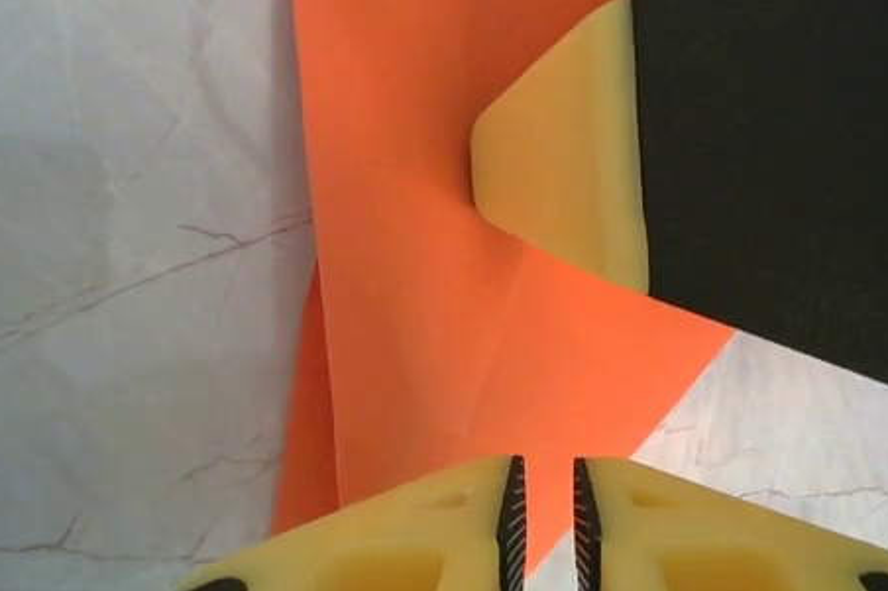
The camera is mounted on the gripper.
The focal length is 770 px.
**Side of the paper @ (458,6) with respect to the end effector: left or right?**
Easy: left.

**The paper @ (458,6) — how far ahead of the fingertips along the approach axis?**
52mm.

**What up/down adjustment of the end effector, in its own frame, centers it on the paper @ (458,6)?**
Move the gripper 48mm up.

